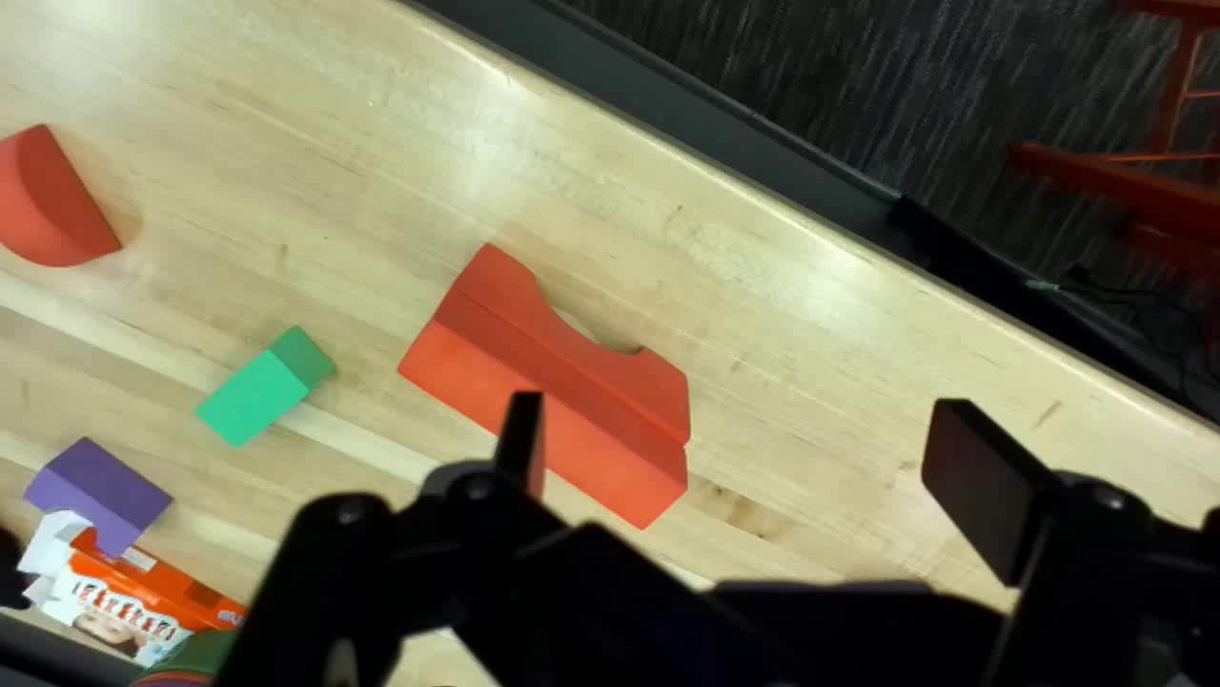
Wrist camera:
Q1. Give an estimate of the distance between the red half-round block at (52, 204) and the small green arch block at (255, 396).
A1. 15.1 centimeters

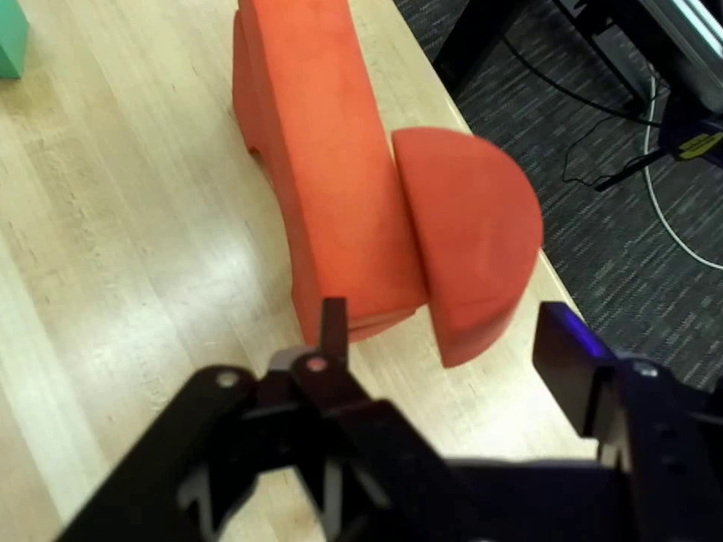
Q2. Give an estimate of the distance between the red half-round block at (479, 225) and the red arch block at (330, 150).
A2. 5.8 centimeters

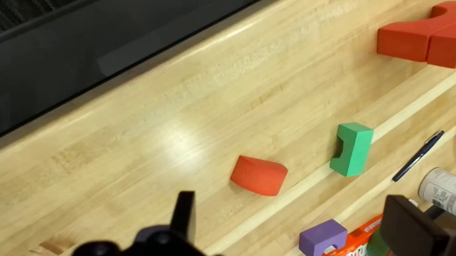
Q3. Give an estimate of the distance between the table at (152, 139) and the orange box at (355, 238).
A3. 47.0 centimeters

